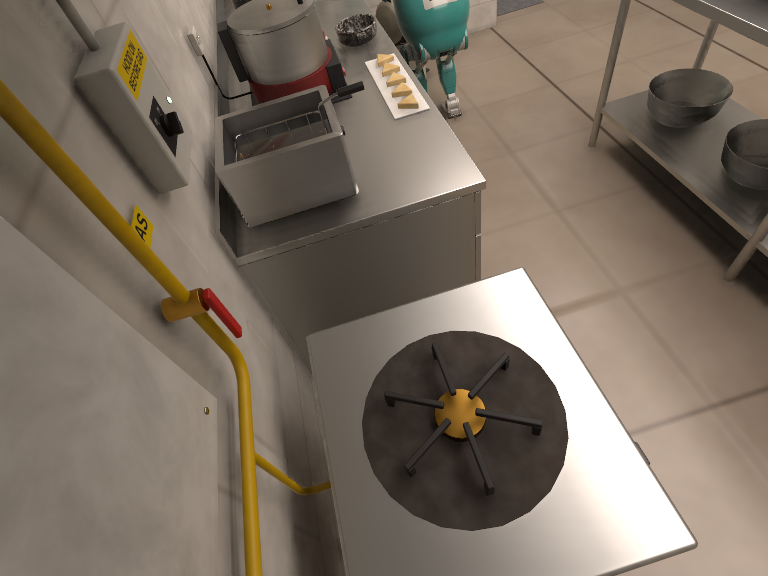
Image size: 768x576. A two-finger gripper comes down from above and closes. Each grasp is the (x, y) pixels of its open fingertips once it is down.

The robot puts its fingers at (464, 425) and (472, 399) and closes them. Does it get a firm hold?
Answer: No

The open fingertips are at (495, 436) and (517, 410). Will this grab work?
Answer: Yes

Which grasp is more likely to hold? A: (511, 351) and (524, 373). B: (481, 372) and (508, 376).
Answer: B

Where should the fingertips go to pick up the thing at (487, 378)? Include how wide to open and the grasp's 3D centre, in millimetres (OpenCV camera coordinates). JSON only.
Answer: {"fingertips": [[477, 372], [498, 392]], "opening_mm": 59, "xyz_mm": [210, 190, 872]}

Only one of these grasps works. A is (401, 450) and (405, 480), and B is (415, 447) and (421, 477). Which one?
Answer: B

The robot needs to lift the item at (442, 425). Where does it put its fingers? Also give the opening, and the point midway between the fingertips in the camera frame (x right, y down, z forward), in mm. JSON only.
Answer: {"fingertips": [[405, 451], [445, 451]], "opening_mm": 75, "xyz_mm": [78, 307, 810]}

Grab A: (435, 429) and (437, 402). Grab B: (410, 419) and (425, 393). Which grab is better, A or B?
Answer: B

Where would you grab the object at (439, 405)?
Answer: [[415, 418], [418, 392]]

